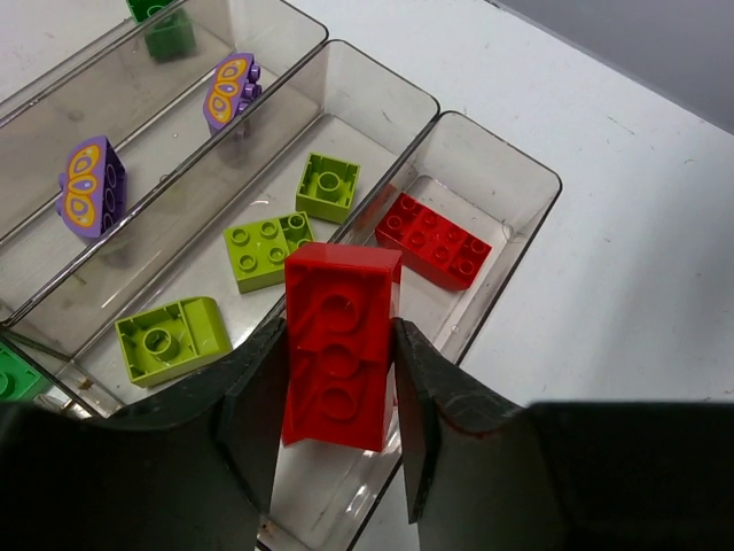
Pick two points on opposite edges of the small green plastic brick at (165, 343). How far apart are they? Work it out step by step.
Physical span ~ 4.8 cm
Edge pixels: (124, 356), (223, 325)
Span in the image = sqrt((223 - 124)**2 + (356 - 325)**2) = 104 px
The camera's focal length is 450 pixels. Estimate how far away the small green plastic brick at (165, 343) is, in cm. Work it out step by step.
Distance = focal length * physical span / span in the image = 450 * 4.8 / 104 = 20.8 cm
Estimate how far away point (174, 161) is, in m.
0.28
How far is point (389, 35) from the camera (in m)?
0.35
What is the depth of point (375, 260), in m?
0.13
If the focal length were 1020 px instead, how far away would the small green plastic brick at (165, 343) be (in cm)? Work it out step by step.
Distance = focal length * physical span / span in the image = 1020 * 4.8 / 104 = 47.1 cm
